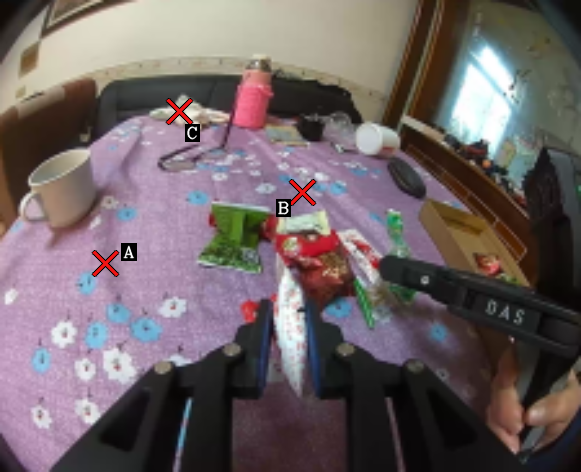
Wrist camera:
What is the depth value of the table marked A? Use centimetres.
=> Close to 14.6 cm.
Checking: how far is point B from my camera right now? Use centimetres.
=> Around 29.5 cm.
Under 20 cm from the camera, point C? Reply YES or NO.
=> NO
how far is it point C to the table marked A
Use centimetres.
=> Roughly 44.3 cm.
